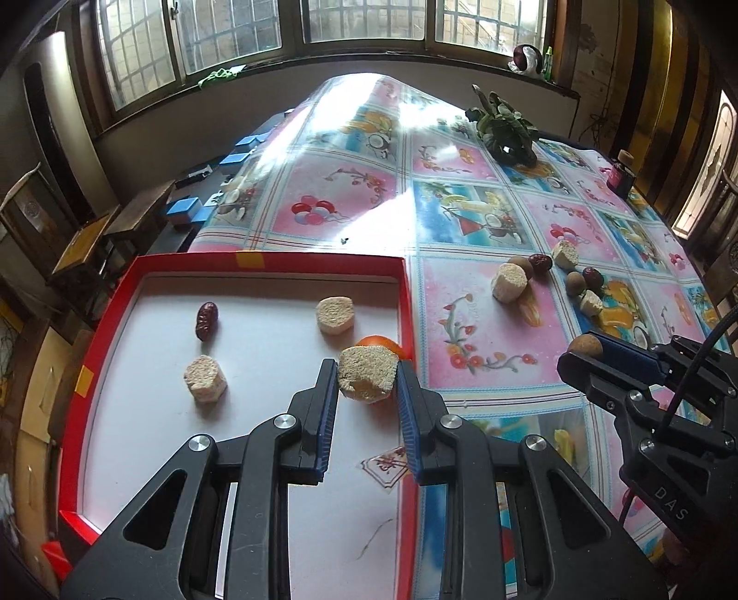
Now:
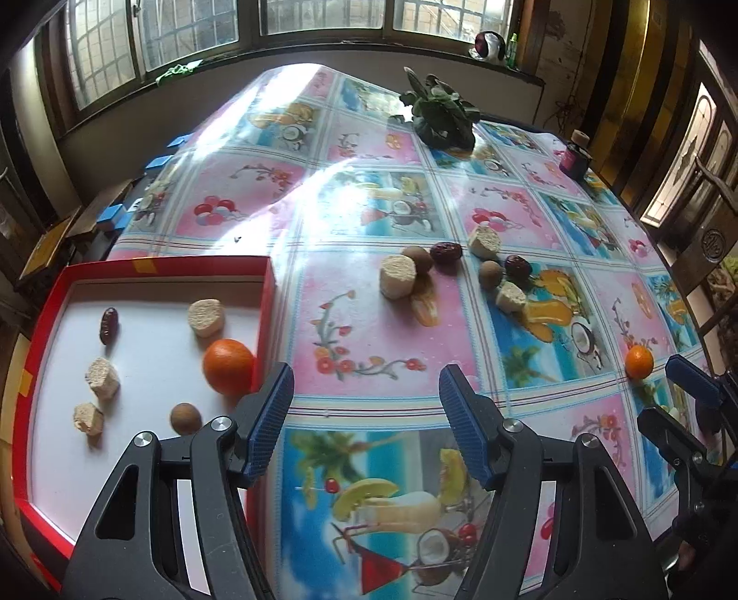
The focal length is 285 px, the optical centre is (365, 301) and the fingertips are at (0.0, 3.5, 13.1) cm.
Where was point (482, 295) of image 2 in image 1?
[569, 301]
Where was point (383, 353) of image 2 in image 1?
[503, 349]
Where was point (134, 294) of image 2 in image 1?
[232, 289]
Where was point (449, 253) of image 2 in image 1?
[543, 263]
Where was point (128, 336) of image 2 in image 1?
[232, 333]
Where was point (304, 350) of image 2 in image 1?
[437, 347]
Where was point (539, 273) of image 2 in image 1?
[607, 284]
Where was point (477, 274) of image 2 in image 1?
[564, 283]
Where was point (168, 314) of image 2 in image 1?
[282, 311]
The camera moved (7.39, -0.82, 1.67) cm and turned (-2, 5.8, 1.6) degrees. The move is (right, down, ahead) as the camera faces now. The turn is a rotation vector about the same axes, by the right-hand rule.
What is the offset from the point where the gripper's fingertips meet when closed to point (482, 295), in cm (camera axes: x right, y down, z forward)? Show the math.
Same point in image 1: (569, 301)
Lens distortion: too large to triangulate
Depth by eye ≈ 22.2 cm
Right of the camera ≈ 9.7 cm
Down from the camera ≈ -0.5 cm
Offset = (right, down, depth) - fingertips = (9.7, -0.5, 22.2) - (0.0, 3.5, 13.1) = (9.7, -4.0, 9.1) cm
Between the fingers? no
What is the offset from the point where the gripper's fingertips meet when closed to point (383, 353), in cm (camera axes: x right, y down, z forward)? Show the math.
Same point in image 1: (503, 349)
Lens distortion: too large to triangulate
Depth by eye ≈ 19.1 cm
Right of the camera = (x - centre x) * depth / focal length = (383 - 365) * 19.1 / 285 = 1.2 cm
Down from the camera = (y - centre y) * depth / focal length = (353 - 301) * 19.1 / 285 = 3.5 cm
Offset = (right, down, depth) - fingertips = (1.2, 3.5, 19.1) - (0.0, 3.5, 13.1) = (1.2, 0.0, 6.0) cm
Between the fingers? no
